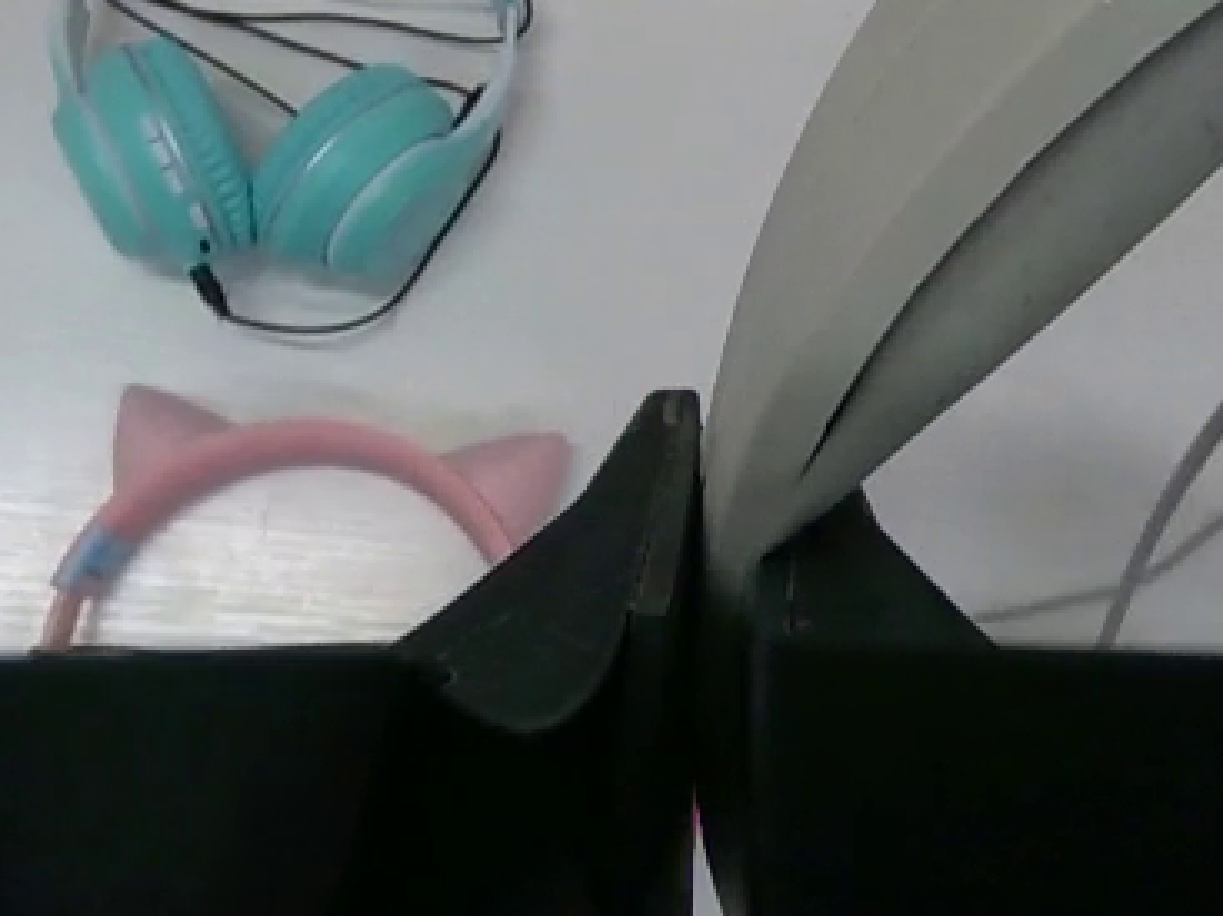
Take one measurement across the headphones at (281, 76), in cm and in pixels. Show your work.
True size: about 17.0 cm
Edge pixels: (53, 26), (502, 126)
Apparent size = sqrt((502 - 53)^2 + (126 - 26)^2) = 460 px
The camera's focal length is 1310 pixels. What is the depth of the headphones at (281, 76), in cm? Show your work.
Depth = focal length * true size / apparent size = 1310 * 17.0 / 460 = 48.4 cm
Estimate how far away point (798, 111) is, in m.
0.608
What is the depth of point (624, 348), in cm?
56.1
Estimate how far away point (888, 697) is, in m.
0.033
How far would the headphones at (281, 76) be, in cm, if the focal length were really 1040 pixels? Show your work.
Depth = focal length * true size / apparent size = 1040 * 17.0 / 460 = 38.4 cm
